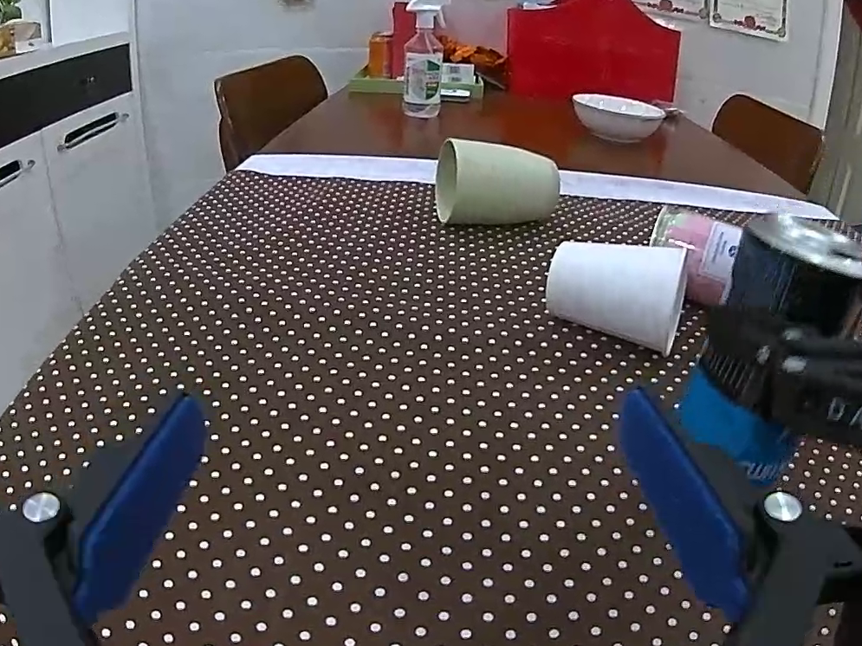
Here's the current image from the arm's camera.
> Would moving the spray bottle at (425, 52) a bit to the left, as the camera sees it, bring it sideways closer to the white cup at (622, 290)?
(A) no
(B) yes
A
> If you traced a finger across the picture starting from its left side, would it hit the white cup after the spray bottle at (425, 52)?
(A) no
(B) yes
B
